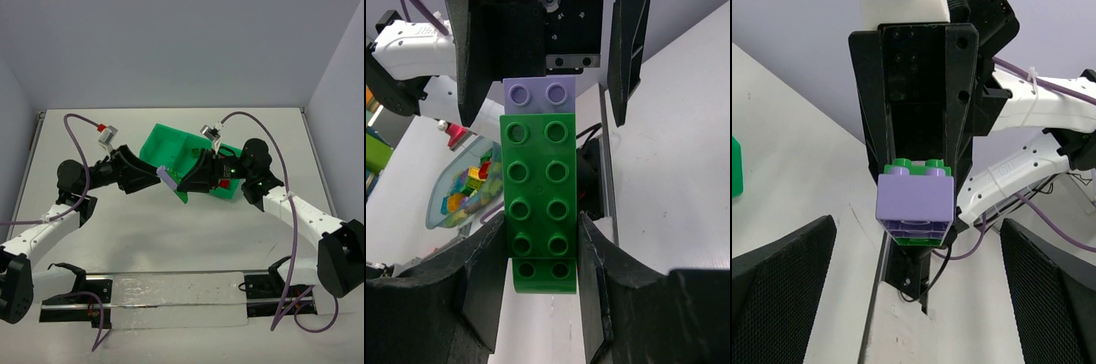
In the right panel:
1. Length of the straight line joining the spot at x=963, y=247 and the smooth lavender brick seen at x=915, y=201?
709 mm.
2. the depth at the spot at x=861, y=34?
207 mm.
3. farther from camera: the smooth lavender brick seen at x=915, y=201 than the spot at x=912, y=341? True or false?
False.
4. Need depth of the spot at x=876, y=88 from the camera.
210 mm.
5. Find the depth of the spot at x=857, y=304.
488 mm.
